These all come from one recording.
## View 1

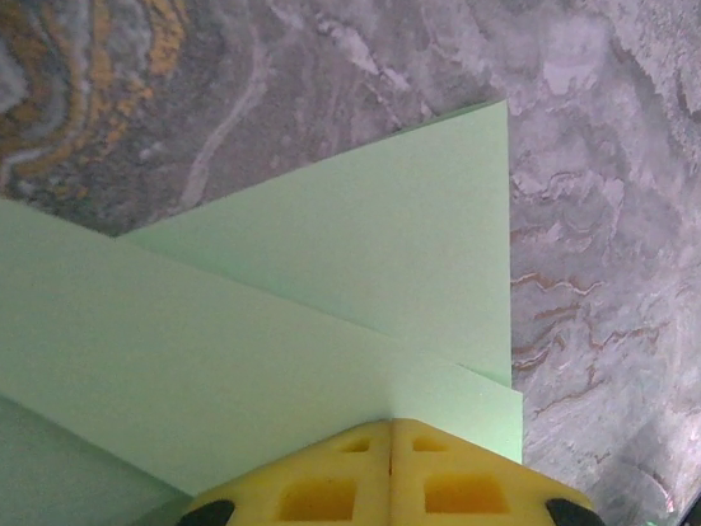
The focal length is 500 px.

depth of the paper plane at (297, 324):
70 millimeters
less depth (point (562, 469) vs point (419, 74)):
point (419, 74)
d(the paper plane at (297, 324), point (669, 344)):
188 millimeters
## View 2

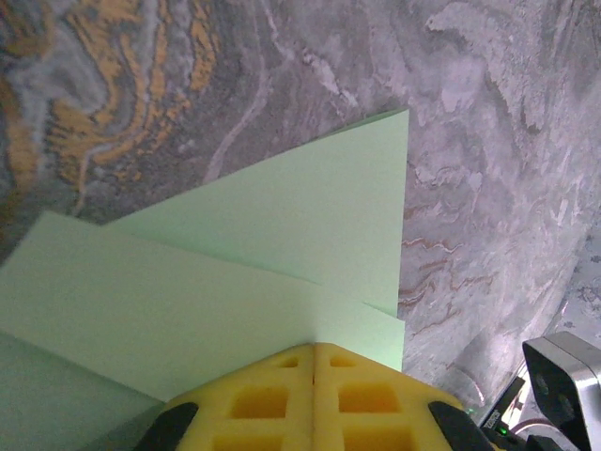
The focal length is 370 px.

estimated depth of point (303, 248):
77 millimeters
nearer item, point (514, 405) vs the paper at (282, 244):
the paper at (282, 244)
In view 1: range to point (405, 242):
80 millimeters
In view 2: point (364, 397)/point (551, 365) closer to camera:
point (364, 397)
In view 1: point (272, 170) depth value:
63 millimeters
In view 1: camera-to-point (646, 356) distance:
180 millimeters
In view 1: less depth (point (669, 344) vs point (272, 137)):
point (272, 137)
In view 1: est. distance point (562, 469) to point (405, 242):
122 millimeters
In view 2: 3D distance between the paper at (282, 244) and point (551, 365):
171 millimeters
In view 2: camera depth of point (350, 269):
92 millimeters
